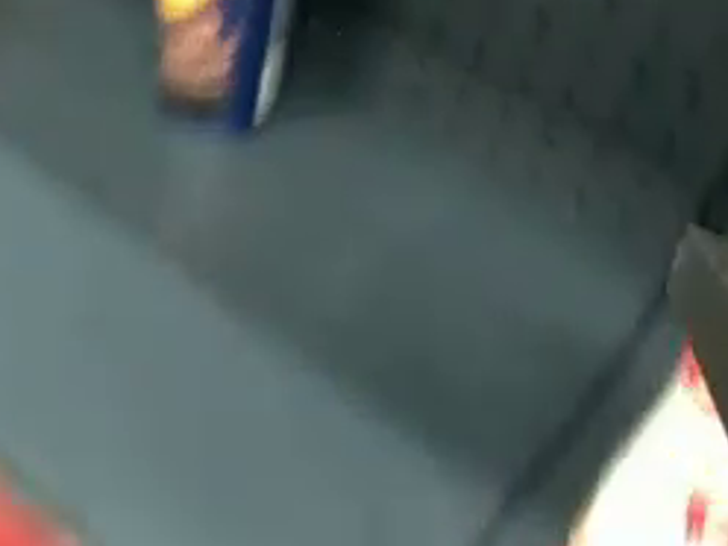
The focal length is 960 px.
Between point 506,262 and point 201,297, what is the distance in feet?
0.48

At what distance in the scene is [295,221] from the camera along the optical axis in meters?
0.46

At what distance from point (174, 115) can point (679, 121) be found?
242 millimetres

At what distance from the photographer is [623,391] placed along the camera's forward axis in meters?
0.43

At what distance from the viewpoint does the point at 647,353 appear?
0.45 m

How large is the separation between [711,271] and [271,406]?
0.29 meters

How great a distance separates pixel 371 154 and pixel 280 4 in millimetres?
95

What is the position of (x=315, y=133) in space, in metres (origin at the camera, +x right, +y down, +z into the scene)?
(-0.027, -0.073, 0.505)

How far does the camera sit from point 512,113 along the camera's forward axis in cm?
49.8

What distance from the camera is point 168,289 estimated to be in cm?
42.4

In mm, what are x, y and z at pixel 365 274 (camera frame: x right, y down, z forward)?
(-1, 1, 451)

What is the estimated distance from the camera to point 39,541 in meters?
0.34

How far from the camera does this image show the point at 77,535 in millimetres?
345

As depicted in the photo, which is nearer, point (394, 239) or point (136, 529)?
point (136, 529)

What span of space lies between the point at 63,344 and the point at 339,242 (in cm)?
14.0

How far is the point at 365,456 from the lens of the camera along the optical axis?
0.39 meters

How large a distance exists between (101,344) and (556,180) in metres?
0.24

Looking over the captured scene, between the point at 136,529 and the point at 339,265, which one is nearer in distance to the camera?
the point at 136,529

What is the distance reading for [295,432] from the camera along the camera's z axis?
1.279ft

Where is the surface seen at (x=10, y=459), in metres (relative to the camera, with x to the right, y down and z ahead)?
(-0.137, 0.072, 0.357)
